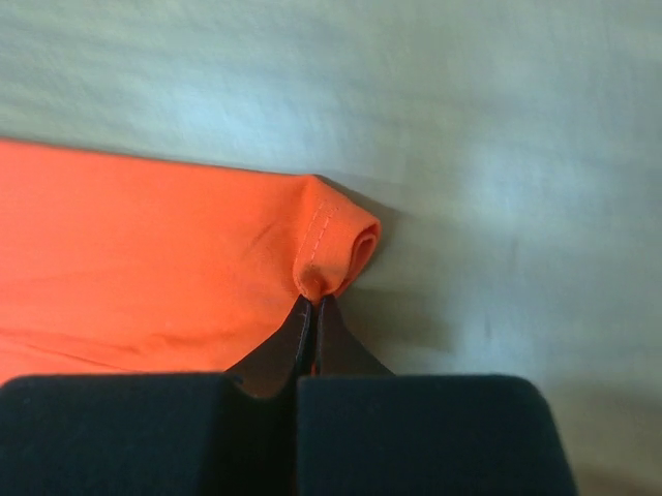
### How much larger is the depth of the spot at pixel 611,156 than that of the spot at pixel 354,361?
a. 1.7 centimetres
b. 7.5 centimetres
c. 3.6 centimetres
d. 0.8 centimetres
c.

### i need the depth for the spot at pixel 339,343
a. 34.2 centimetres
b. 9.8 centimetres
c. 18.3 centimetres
b.

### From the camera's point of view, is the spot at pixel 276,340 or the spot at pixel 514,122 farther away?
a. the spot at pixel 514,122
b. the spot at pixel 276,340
a.

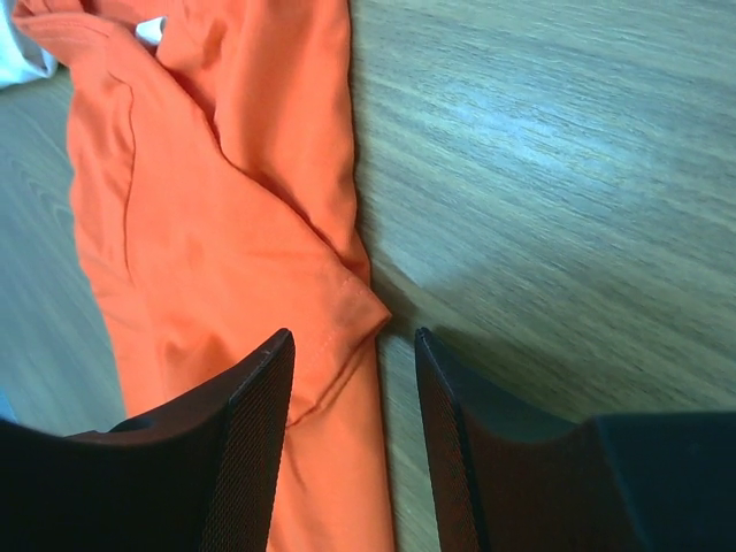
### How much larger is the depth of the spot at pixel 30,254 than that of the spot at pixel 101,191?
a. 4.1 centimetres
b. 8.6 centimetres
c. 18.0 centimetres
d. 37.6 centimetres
c.

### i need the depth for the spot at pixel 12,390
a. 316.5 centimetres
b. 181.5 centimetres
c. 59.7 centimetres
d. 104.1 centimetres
c.

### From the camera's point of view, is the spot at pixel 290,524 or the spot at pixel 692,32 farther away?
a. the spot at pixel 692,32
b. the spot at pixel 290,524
b.

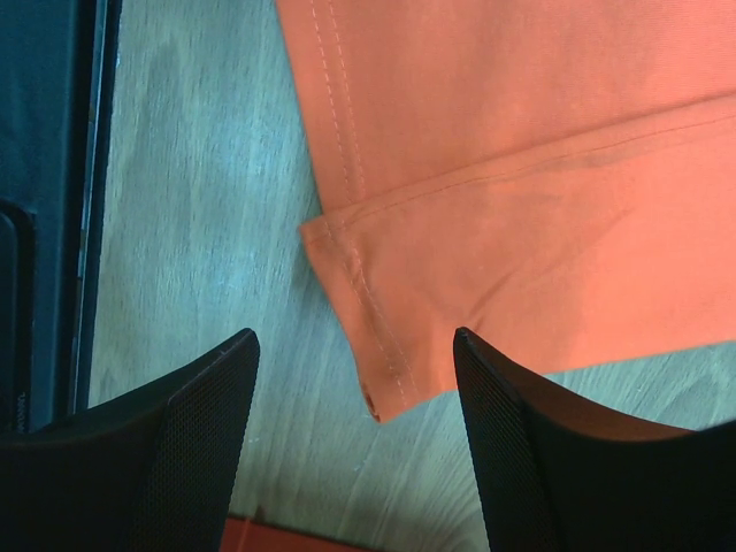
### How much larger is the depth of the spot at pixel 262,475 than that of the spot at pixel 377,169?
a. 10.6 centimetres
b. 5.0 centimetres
b.

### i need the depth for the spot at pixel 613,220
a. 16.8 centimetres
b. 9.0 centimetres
a.

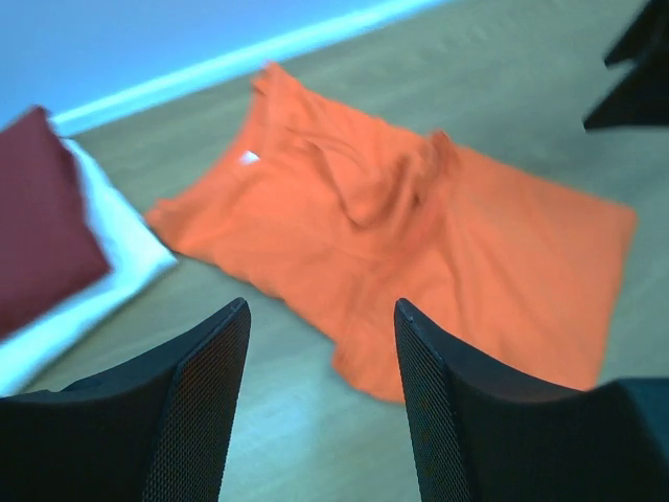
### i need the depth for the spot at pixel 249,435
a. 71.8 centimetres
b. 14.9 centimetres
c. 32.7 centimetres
c.

